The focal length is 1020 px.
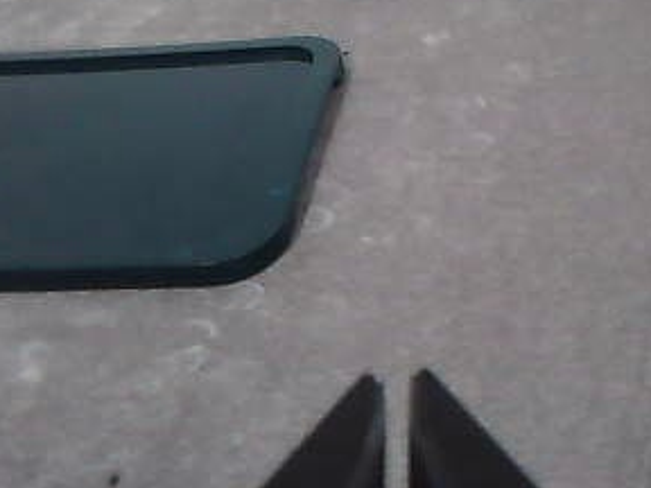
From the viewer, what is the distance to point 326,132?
402 millimetres

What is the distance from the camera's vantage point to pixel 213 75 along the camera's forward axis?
0.447m

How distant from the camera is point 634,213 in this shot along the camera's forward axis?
0.331 meters

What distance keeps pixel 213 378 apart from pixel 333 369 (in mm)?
35

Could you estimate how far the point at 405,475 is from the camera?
10.37 inches

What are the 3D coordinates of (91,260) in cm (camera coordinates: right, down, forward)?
(-7.8, 0.5, 34.9)

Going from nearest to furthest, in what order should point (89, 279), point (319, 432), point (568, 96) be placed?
point (319, 432)
point (89, 279)
point (568, 96)

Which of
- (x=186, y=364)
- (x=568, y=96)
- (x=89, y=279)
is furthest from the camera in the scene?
(x=568, y=96)

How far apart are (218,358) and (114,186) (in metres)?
0.105

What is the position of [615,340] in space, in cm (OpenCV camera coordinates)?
(8.3, 2.7, 28.9)

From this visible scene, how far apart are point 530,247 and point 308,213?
8.1 cm

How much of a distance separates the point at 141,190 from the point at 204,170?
0.079ft

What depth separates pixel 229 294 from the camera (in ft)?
1.092

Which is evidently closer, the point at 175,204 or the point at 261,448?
the point at 261,448

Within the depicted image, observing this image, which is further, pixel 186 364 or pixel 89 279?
pixel 89 279

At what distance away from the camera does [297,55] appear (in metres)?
0.451

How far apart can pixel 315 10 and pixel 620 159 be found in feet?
0.641

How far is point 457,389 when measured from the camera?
11.18 inches

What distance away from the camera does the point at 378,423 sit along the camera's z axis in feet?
0.366

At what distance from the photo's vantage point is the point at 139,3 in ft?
1.745

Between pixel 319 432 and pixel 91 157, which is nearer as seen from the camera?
pixel 319 432

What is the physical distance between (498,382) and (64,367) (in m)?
0.131

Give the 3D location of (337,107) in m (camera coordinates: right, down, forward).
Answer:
(0.005, -0.056, 0.415)
